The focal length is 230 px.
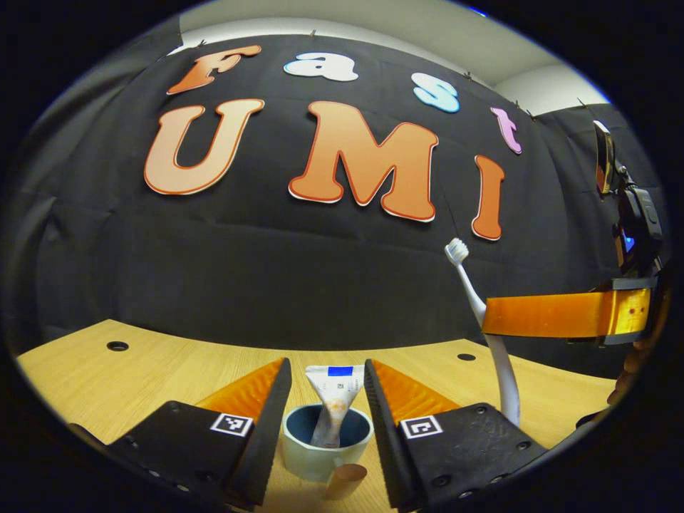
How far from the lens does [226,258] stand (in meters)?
0.477

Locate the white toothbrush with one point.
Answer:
(504, 369)

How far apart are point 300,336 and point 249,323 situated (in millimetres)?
134

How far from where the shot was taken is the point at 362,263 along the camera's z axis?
1.860 feet

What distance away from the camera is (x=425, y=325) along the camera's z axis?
634 millimetres

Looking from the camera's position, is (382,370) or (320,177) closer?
(382,370)

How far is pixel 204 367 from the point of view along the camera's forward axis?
1.200 ft

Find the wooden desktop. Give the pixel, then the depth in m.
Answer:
(154,377), 0.257 m

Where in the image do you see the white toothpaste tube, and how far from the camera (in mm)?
(333, 402), 140 mm

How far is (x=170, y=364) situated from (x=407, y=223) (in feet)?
2.291

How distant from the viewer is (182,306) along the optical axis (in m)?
0.453

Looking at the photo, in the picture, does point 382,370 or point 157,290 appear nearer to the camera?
point 382,370

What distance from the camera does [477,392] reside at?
0.345 meters

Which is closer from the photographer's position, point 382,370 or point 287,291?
point 382,370

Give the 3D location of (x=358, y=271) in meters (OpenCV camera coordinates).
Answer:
(0.040, 0.041, 0.565)

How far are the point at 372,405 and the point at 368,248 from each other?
0.485 m

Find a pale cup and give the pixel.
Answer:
(325,452)

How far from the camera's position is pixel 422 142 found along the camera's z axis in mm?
591

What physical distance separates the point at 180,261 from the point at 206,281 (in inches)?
3.43

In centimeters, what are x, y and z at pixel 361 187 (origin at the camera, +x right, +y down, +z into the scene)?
(5.0, -19.4, 54.2)

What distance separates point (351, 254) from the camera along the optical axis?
0.558 m
